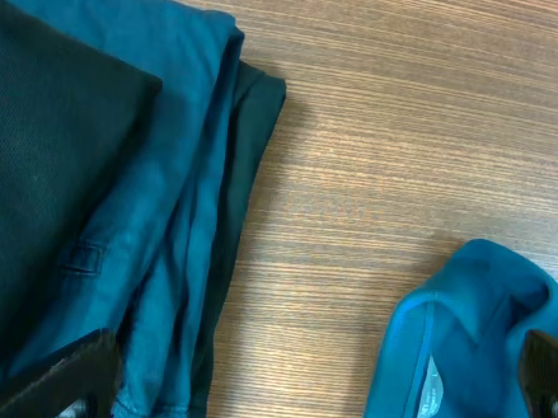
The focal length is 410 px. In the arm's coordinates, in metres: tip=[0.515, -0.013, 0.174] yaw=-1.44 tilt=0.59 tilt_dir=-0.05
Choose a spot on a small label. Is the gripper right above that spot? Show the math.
Small label: pixel (432, 383)
Going straight down, the gripper lands at: (286, 287)
Error right in the picture ≈ 0.097 m
Error up in the picture ≈ -0.061 m
Picture right, in the arm's axes = (cos(yaw), sin(yaw)) = (cos(-1.44), sin(-1.44)) = (0.130, -0.991)
Picture up, in the arm's axes = (-sin(yaw), cos(yaw)) = (0.991, 0.130)
Move = error right * picture right + error up * picture up = 0.097 * (0.130, -0.991) + (-0.061) * (0.991, 0.130) = (-0.048, -0.104) m
New position = tip + move = (0.515, -0.013) + (-0.048, -0.104) = (0.467, -0.117) m
Distance to move = sqrt((-0.048)^2 + (-0.104)^2) = 0.115 m
Lined up (within 0.02 m)? 0.115 >= 0.02, so no
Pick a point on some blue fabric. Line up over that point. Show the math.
Blue fabric: pixel (464, 319)
Going straight down, the gripper lands at: (286, 287)
Error right in the picture ≈ 0.108 m
Error up in the picture ≈ -0.016 m
Picture right, in the arm's axes = (cos(yaw), sin(yaw)) = (cos(-1.44), sin(-1.44)) = (0.130, -0.991)
Picture up, in the arm's axes = (-sin(yaw), cos(yaw)) = (0.991, 0.130)
Move = error right * picture right + error up * picture up = 0.108 * (0.130, -0.991) + (-0.016) * (0.991, 0.130) = (-0.002, -0.109) m
New position = tip + move = (0.515, -0.013) + (-0.002, -0.109) = (0.513, -0.122) m
Distance to move = sqrt((-0.002)^2 + (-0.109)^2) = 0.109 m
Already lined up (within 0.02 m)? 0.109 >= 0.02, so no
